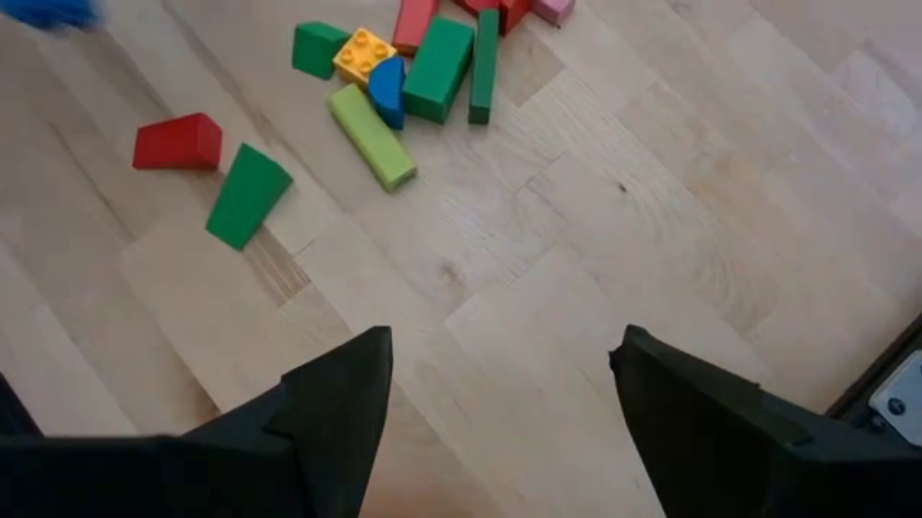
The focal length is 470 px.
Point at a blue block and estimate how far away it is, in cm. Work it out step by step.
Location: (389, 74)
Endpoints: (386, 121), (388, 59)
Apparent size = sqrt((388 - 386)^2 + (121 - 59)^2) = 62 px
Physical size: about 4.0 cm
Depth = focal length * physical size / apparent size = 470 * 4.0 / 62 = 30.3 cm
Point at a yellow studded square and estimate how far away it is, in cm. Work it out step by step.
Location: (366, 49)
Endpoints: (346, 78), (378, 38)
Apparent size = sqrt((378 - 346)^2 + (78 - 38)^2) = 51 px
Physical size: about 3.6 cm
Depth = focal length * physical size / apparent size = 470 * 3.6 / 51 = 33.2 cm
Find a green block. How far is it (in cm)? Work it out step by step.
Location: (257, 180)
Endpoints: (218, 236), (269, 159)
Apparent size = sqrt((269 - 218)^2 + (236 - 159)^2) = 92 px
Physical size: about 6.3 cm
Depth = focal length * physical size / apparent size = 470 * 6.3 / 92 = 32.2 cm
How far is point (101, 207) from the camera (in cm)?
31.6
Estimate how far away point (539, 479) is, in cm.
28.7
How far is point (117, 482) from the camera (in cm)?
3.4
